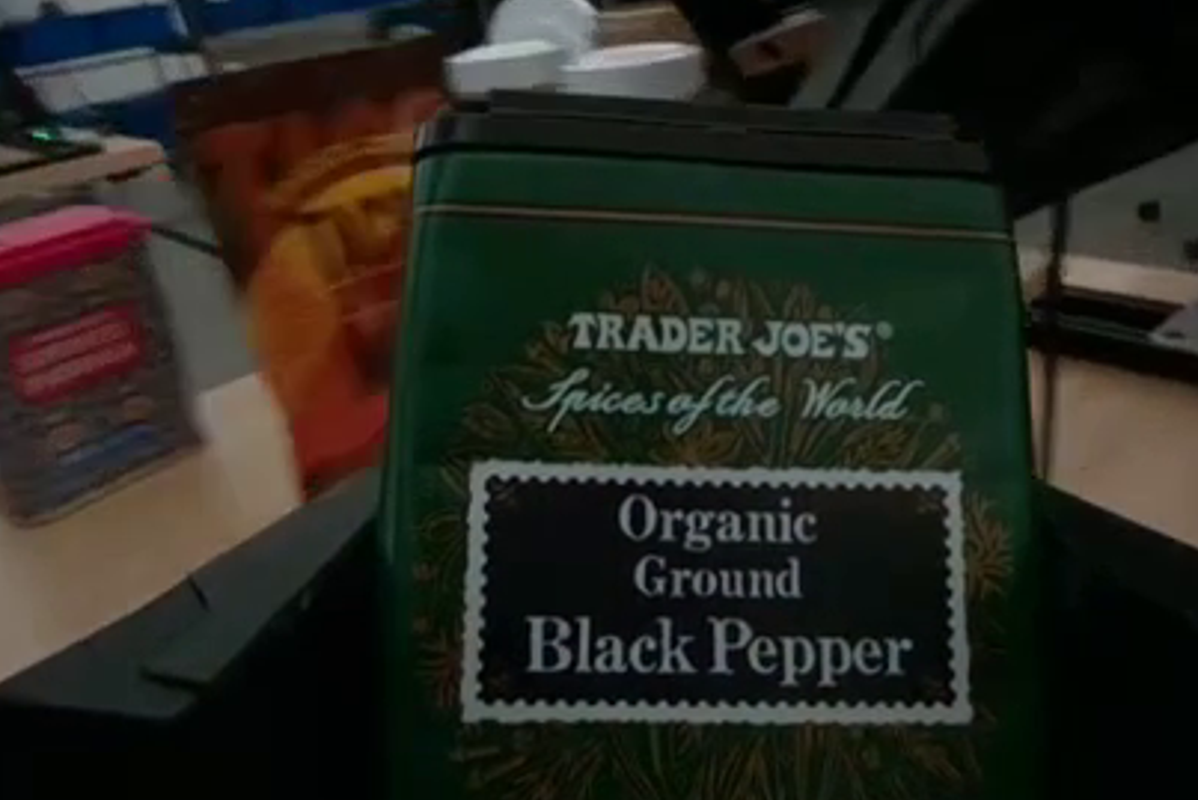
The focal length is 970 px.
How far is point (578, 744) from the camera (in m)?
0.078
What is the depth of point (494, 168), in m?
0.088
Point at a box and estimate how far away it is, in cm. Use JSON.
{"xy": [31, 301], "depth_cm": 28.2}
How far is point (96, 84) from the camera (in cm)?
422.8
